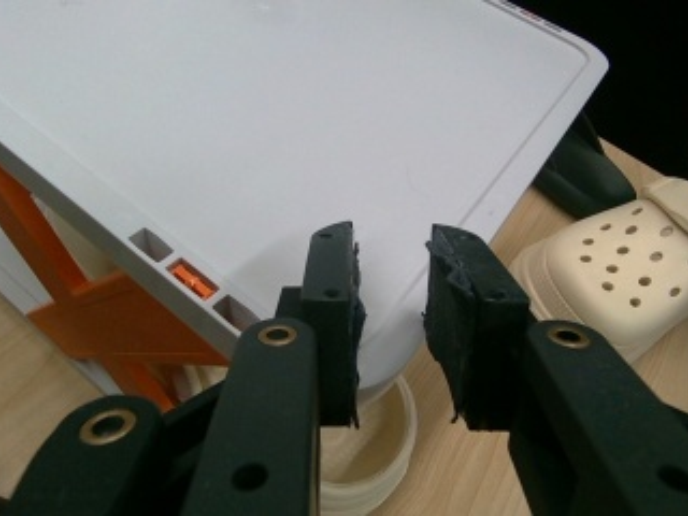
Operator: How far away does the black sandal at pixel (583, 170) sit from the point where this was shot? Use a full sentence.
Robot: The depth of the black sandal at pixel (583, 170) is 43.7cm.
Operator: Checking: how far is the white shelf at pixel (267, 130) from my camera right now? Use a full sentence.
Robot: The distance between the camera and the white shelf at pixel (267, 130) comes out to 14.5cm.
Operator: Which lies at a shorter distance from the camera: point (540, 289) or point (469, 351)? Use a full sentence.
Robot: When point (540, 289) and point (469, 351) are compared by distance to the camera, the closer is point (469, 351).
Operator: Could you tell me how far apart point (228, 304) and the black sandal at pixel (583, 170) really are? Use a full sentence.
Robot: The straight-line distance between point (228, 304) and the black sandal at pixel (583, 170) is 43.5cm.
